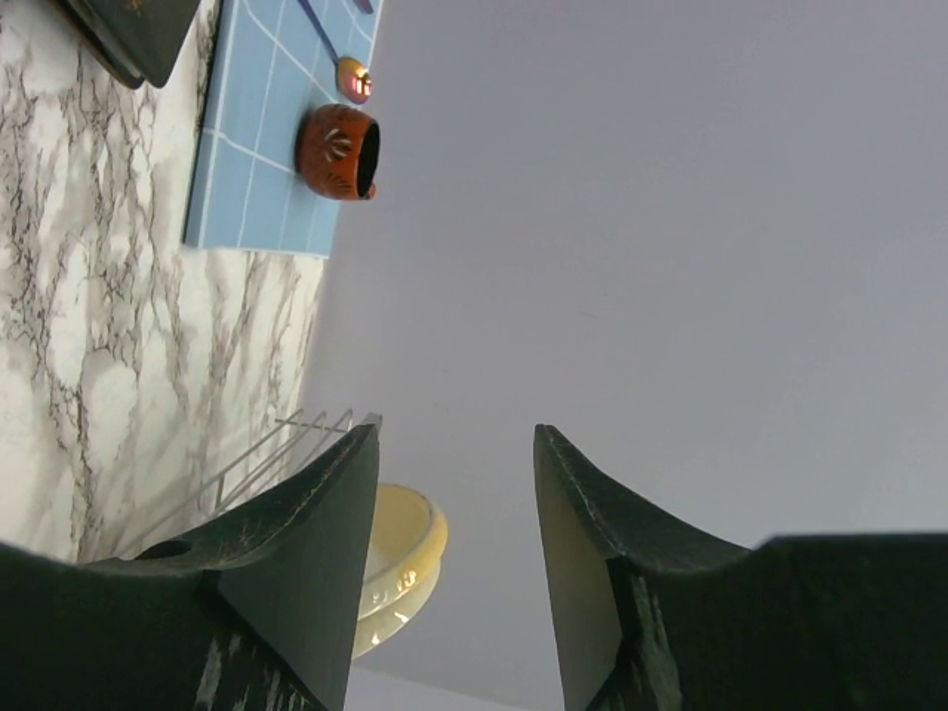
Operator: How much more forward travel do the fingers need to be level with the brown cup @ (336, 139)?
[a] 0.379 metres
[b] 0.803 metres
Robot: a
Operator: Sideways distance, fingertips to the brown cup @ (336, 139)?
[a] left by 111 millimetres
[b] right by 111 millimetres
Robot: a
